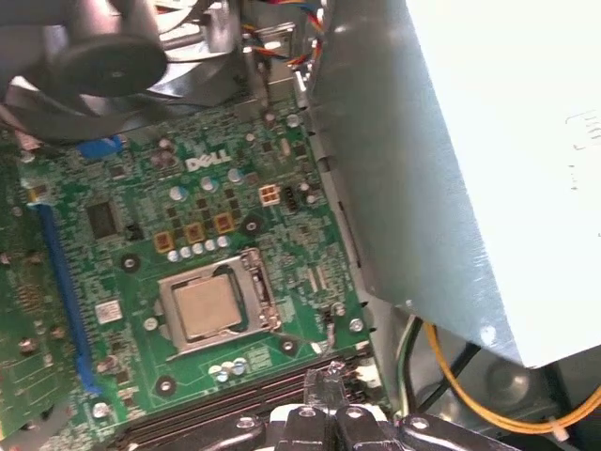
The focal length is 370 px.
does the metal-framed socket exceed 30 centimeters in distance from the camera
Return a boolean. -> false
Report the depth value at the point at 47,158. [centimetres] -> 21.8
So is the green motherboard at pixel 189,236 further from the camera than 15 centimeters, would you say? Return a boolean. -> true
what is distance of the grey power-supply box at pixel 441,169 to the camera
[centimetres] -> 10.1
